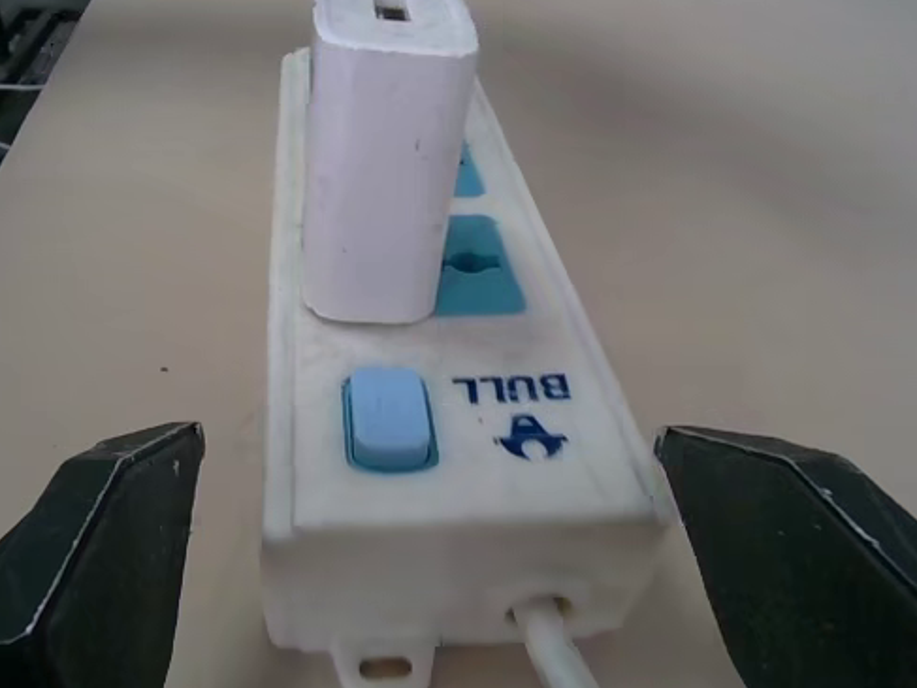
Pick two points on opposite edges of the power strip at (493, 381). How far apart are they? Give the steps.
Actual size ≈ 5.6 cm
Edges: (271, 375), (619, 385)
Apparent size = √((619 - 271)² + (385 - 375)²) = 348 px
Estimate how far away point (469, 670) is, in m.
0.13
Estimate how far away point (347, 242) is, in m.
0.12
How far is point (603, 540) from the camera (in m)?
0.10
